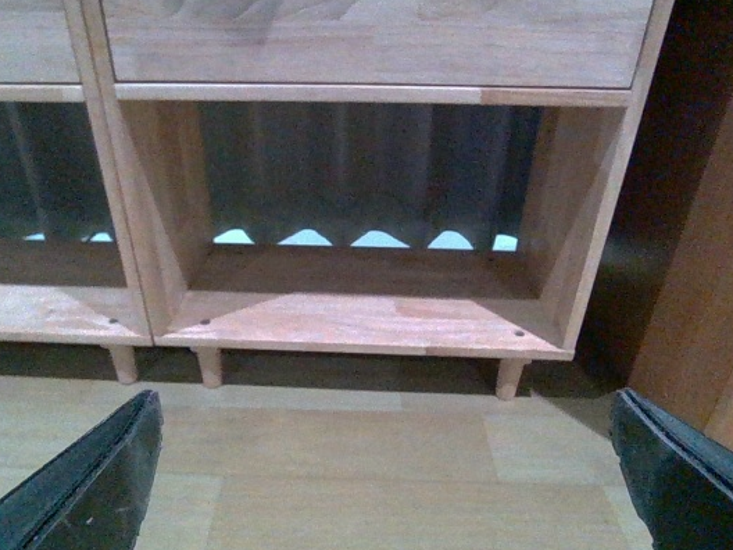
camera-to-spot at column 440, row 88 distance ... 58.0 cm
distance between the spot at column 531, row 321 and the spot at column 70, row 499 ... 81.9 cm
the spot at column 730, row 525 depth ... 7.6 cm
the spot at column 531, row 321 depth (from camera) ... 83.7 cm
sensor-to-spot at column 293, row 475 distance ... 71.8 cm
the spot at column 514, row 356 camera range ... 78.8 cm
depth reading for the spot at column 70, row 499 ... 7.0 cm
